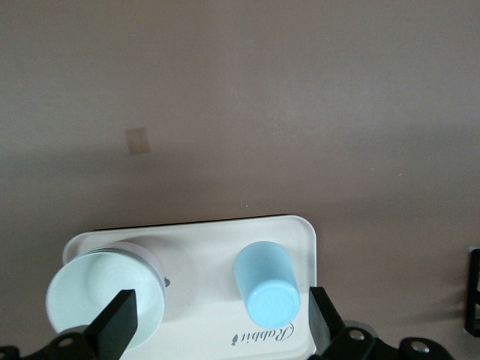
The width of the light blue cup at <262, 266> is 6.1 cm.
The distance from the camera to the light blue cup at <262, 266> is 32.1 cm.
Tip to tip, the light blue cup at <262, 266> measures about 10.0 cm.
